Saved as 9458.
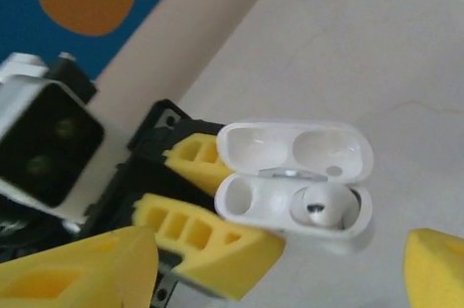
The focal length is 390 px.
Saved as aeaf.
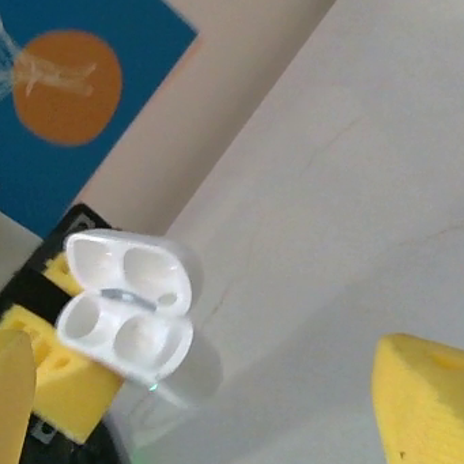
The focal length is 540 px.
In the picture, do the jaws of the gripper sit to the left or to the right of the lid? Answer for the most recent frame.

right

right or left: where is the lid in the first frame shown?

right

